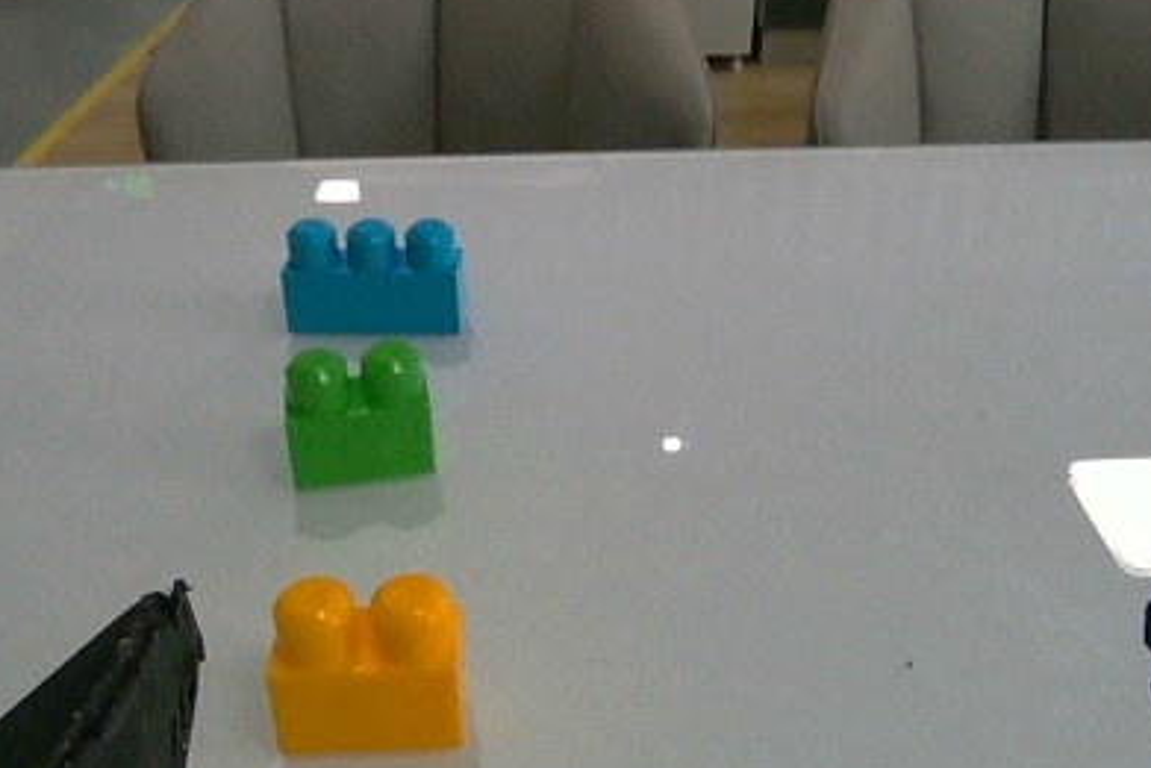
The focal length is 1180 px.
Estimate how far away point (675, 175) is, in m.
0.840
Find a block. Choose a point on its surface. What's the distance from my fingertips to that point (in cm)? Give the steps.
Where the fingertips would meet: at (639, 574), depth ~ 10.2 cm
Block: at (363, 678), depth ~ 37.9 cm
Ahead = object depth - fingertip depth = 37.9 - 10.2 = 27.7 cm
Right of the fingertips ~ -6.5 cm
Down from the fingertips ~ 9.2 cm
Distance = sqrt(ahead**2 + right**2 + down**2) = sqrt(27.7**2 + (-6.5)**2 + 9.2**2) = 29.9 cm
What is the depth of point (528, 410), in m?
0.582
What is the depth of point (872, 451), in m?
0.548
